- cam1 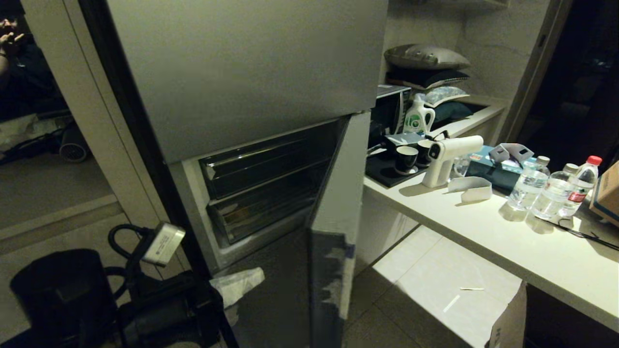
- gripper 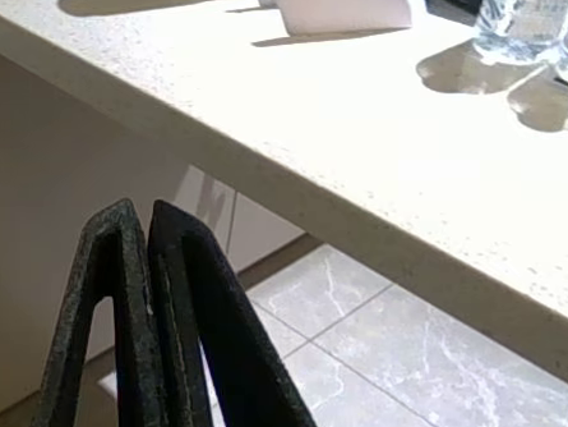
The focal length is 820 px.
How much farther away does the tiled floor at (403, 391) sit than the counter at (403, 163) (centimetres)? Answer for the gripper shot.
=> 96.1 cm
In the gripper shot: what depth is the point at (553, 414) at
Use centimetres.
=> 159.6 cm
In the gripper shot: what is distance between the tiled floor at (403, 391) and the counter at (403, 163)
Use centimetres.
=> 103.3 cm
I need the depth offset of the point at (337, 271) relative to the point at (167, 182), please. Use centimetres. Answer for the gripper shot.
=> 46.7 cm
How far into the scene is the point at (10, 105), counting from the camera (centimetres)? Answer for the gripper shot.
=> 102.8 cm
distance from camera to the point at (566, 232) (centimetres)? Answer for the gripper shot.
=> 57.5 cm
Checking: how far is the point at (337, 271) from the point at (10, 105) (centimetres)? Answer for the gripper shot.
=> 94.8 cm
